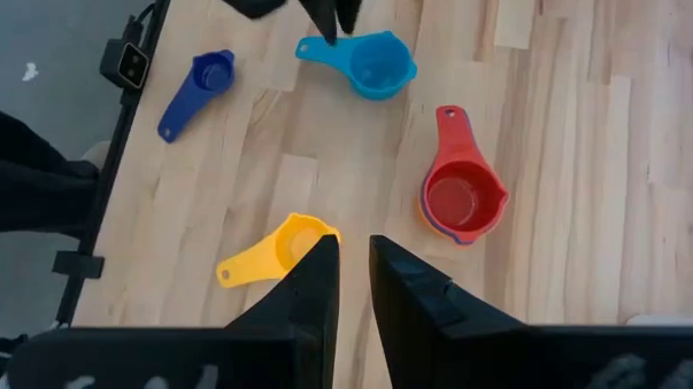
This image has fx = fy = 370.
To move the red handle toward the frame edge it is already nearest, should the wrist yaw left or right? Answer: left
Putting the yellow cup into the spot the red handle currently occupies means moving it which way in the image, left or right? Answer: right
